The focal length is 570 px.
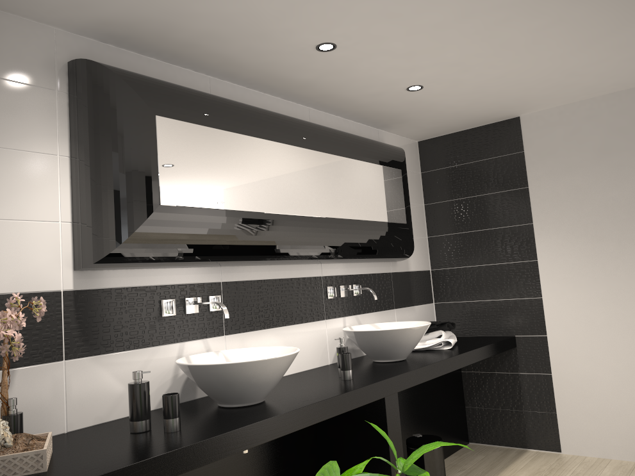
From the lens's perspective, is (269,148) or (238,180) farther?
(269,148)

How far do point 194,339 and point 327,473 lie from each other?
201cm

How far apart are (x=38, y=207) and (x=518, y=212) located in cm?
339

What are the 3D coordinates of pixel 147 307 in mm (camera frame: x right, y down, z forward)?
(-779, 320, 2618)

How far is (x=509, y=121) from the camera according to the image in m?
4.43

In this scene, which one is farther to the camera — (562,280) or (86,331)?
(562,280)

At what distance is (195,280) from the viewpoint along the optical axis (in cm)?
285

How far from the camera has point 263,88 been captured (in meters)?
3.35

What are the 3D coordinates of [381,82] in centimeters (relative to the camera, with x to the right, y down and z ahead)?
(39, -94, 341)

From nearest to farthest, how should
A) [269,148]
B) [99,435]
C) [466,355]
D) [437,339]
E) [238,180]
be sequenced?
1. [99,435]
2. [238,180]
3. [269,148]
4. [466,355]
5. [437,339]

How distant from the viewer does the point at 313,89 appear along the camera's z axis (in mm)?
3424

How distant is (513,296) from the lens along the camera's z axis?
4.39 m

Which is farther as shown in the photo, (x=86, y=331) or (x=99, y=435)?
(x=86, y=331)

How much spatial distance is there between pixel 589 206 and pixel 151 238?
123 inches

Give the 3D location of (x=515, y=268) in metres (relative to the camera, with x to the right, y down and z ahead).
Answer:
(1.52, 0.24, 4.38)

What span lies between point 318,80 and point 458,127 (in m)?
1.72

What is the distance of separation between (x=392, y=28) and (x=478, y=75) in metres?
0.97

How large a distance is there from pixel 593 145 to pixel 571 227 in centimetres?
60

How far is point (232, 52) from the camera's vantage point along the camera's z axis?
280cm

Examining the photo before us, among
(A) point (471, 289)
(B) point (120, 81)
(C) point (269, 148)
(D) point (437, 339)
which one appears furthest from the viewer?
(A) point (471, 289)

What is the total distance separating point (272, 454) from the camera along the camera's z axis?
2875mm

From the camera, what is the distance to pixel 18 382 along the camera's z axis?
215cm

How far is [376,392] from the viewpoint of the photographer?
2.82 m
